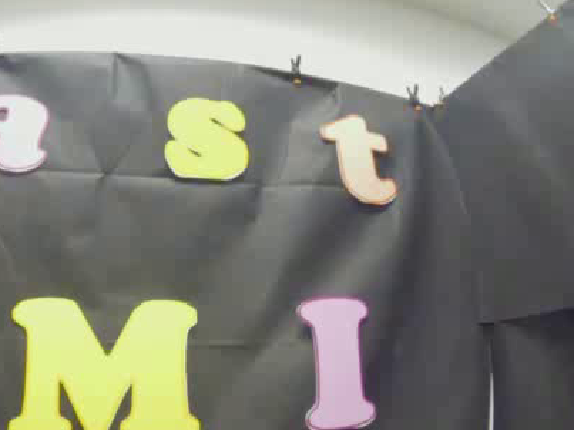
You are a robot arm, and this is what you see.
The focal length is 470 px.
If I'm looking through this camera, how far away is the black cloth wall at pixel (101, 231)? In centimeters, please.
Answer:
Approx. 87.6 centimeters.
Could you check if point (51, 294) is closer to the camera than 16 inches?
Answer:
No.
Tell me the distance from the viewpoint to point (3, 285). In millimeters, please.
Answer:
Approx. 740 millimeters.
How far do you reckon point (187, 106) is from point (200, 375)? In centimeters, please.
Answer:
Approx. 73.0 centimeters.
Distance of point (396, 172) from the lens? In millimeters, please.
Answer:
Approx. 1226 millimeters.
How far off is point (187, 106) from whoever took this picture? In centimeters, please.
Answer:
Approx. 111.8 centimeters.
